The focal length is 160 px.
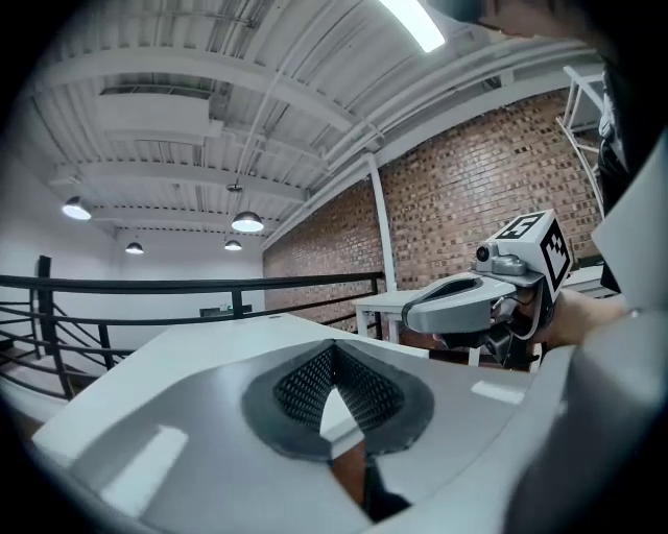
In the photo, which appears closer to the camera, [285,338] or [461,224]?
[285,338]

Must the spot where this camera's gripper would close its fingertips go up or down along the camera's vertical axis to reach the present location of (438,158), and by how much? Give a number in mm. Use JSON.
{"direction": "up", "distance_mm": 1236}

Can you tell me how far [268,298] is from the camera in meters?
5.556

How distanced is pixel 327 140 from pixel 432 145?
58.98 inches

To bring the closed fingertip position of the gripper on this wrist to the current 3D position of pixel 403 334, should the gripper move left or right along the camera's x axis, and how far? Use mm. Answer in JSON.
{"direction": "right", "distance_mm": 811}

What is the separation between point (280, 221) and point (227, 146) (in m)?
3.268

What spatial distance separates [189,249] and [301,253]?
13.913 ft

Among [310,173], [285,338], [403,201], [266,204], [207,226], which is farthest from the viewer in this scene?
[207,226]

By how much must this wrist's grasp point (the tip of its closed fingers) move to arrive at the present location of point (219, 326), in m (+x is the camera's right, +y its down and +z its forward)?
(-0.521, 0.231, 0.474)

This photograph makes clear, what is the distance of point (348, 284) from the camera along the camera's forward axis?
8.213 ft

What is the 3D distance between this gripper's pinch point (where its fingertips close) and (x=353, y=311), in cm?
241.9

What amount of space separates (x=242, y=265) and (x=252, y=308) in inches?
66.65

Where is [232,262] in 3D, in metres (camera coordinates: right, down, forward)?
(-3.828, -0.053, 5.285)

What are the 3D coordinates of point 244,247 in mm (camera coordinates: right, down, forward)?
(-3508, -629, 5648)

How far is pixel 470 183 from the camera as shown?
3.794 feet

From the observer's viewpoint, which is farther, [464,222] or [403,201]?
[403,201]

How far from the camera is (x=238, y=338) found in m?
0.445

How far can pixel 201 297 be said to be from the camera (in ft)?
15.209

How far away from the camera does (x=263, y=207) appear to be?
3.977 m

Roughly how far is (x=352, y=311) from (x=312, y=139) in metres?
2.759

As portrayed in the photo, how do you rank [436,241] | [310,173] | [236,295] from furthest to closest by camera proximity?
[310,173] > [436,241] > [236,295]

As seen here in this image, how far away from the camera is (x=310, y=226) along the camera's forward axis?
3399mm

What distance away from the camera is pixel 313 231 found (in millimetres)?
3296

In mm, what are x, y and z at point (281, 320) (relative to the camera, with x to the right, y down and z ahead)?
(-249, 268, 691)

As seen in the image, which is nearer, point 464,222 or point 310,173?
point 464,222

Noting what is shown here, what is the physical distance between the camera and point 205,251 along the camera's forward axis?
4651 millimetres

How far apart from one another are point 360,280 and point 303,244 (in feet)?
7.546
